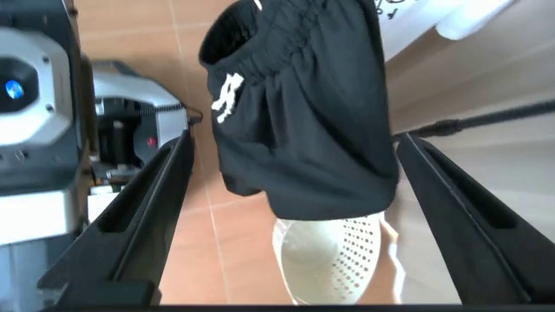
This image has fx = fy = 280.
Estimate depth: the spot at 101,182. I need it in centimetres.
About 100.4 centimetres.
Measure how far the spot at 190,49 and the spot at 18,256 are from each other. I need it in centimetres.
About 108.7 centimetres.
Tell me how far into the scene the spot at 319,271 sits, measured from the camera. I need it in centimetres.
About 121.2 centimetres.
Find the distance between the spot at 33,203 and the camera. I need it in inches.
About 12.8 inches.
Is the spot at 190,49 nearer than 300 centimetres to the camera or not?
Yes.
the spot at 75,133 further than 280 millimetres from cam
Yes.
